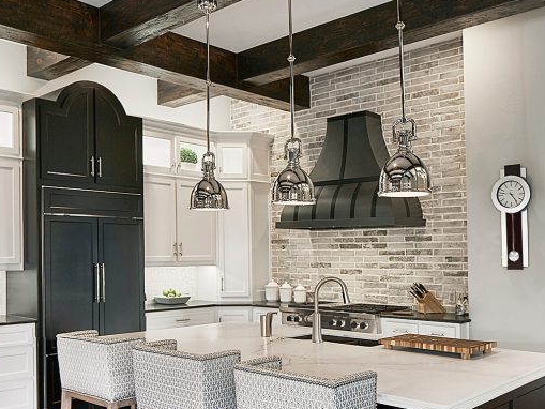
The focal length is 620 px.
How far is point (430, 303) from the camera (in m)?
5.273
